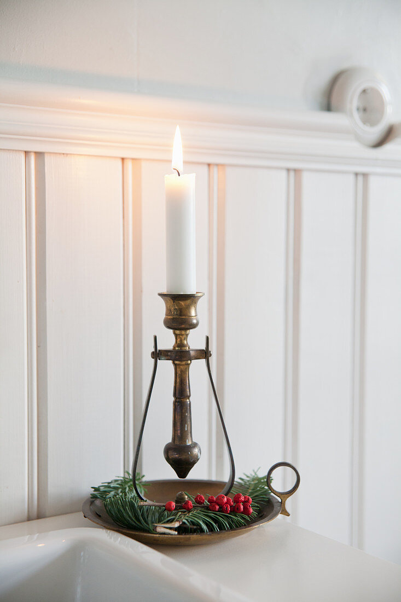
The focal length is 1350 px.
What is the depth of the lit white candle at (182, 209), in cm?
106.2
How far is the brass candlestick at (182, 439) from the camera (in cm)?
107.5
